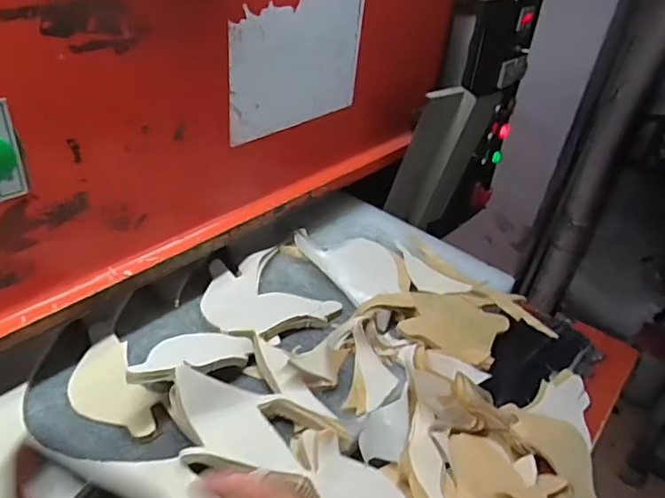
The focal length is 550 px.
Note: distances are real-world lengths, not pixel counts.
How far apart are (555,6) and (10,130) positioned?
150.0 cm

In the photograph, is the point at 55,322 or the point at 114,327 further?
the point at 114,327

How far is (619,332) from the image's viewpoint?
81.63 inches

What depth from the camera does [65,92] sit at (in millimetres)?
491

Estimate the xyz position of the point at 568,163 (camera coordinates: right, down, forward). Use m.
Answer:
(0.773, -0.280, 1.794)

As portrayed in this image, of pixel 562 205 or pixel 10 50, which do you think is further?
pixel 562 205

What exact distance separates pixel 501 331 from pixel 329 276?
250 millimetres

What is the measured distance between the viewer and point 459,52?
104.1 centimetres

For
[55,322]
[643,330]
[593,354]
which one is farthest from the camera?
[643,330]

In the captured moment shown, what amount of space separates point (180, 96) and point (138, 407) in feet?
1.10

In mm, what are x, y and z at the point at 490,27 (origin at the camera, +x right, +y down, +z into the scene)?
(271, -380, 939)

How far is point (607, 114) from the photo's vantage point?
1656 millimetres

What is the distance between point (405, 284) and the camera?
2.563 ft

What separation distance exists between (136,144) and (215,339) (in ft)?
0.76

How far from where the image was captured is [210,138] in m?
0.66

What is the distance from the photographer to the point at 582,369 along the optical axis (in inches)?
28.64

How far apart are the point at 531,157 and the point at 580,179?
0.584 feet

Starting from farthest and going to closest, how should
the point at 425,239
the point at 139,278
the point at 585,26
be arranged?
the point at 585,26
the point at 425,239
the point at 139,278

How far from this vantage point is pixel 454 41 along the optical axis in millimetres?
1047

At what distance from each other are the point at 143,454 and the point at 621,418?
1804 millimetres

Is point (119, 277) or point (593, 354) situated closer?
point (119, 277)

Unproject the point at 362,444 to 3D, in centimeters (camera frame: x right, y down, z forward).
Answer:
(3.2, 21.0, 58.9)

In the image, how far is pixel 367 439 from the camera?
0.59 m
